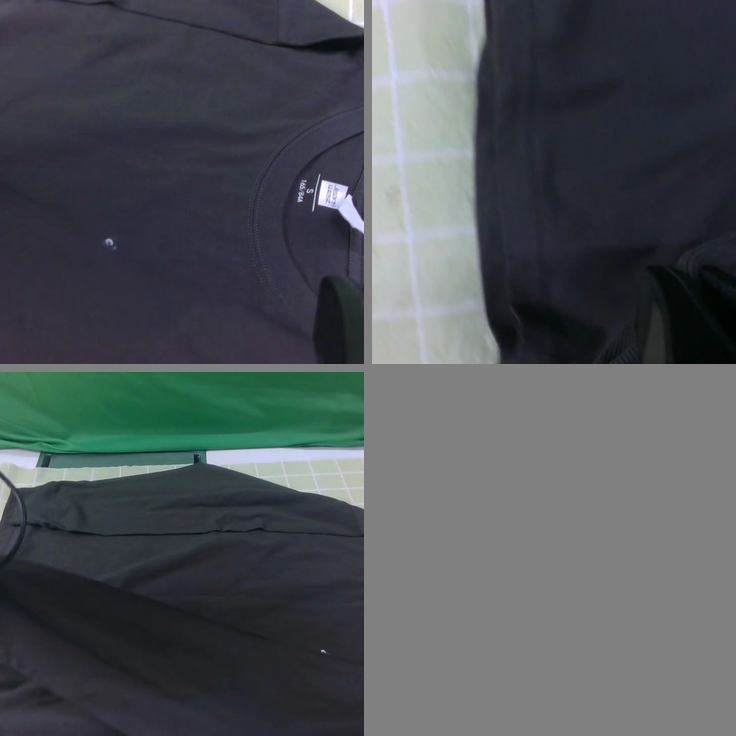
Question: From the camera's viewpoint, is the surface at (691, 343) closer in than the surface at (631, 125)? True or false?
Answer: true

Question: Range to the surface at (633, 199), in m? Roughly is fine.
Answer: 0.25 m

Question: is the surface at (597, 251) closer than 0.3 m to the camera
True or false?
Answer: true

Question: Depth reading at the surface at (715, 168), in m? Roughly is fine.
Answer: 0.26 m

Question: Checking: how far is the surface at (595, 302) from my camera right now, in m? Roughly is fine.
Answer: 0.25 m

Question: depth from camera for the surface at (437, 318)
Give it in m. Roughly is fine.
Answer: 0.24 m

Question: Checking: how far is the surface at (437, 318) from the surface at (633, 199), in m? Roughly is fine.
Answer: 0.12 m

